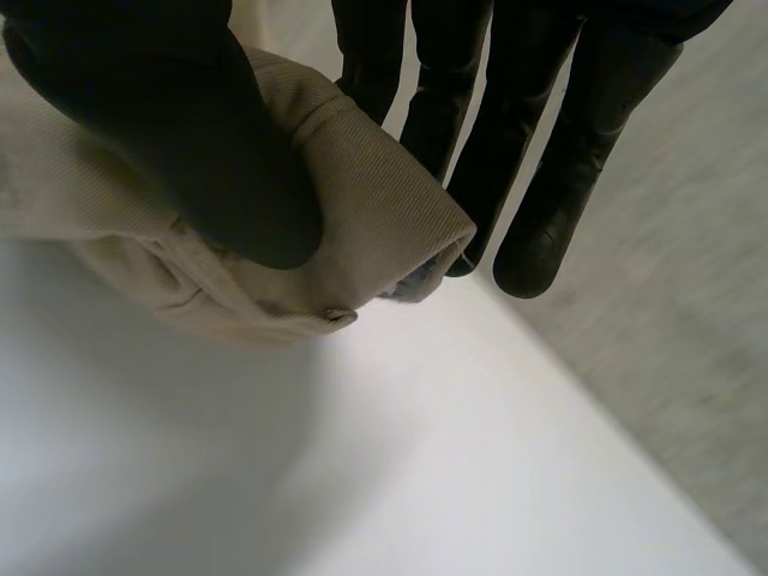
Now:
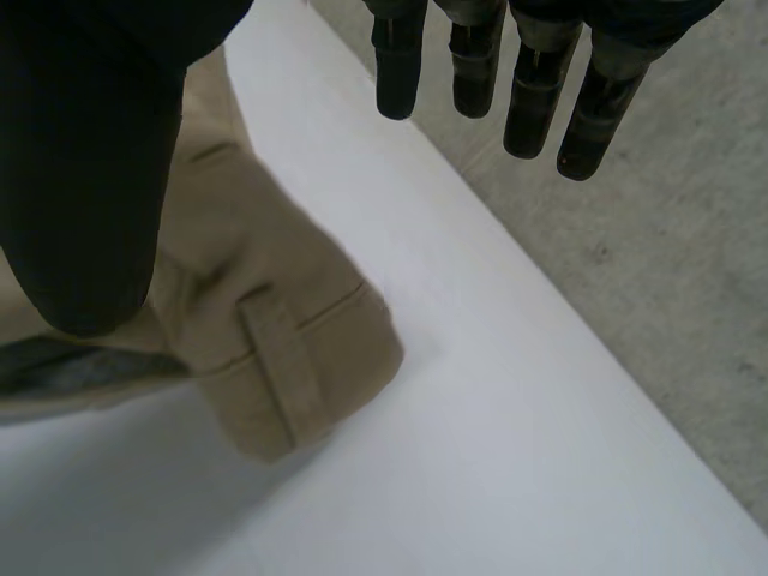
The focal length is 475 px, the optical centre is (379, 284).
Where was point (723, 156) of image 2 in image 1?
[663, 206]
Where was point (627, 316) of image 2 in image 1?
[596, 354]
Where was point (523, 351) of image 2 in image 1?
[501, 382]
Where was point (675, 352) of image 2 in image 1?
[643, 386]
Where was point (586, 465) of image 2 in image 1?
[565, 483]
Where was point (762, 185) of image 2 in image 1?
[699, 230]
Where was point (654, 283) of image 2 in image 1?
[618, 322]
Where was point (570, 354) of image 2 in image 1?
[546, 389]
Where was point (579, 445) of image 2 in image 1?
[557, 466]
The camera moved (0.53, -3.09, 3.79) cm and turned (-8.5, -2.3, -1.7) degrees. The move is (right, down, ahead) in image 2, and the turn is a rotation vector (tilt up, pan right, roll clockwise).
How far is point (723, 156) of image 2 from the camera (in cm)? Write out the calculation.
Match in image 1: (663, 206)
Lens distortion: small
Corrected for the turn = (663, 206) rotated by (8.5, 2.3, 1.7) degrees = (704, 138)
Parallax in x = 704 - 723 = -19 px
Pixels from centre = 704 - 379 = 325 px
Depth = (focal length * move right - pixels from centre * move ahead) / parallax = (475 * 0.53 - 325 * 3.79) / (-19) = (251.75 - 1231.75) / (-19) = -980 / (-19) = 51.6 cm
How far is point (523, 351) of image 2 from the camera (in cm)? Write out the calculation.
Match in image 1: (501, 382)
Lens distortion: small
Corrected for the turn = (501, 382) rotated by (8.5, 2.3, 1.7) degrees = (517, 315)
Parallax in y = 315 - 351 = -36 px
Pixels from centre = 315 - 284 = 31 px
Depth = (focal length * move down - pixels from centre * move ahead) / parallax = (475 * (-3.09) - 31 * 3.79) / (-36) = (-1467.75 - 117.49) / (-36) = -1585.24 / (-36) = 44.0 cm
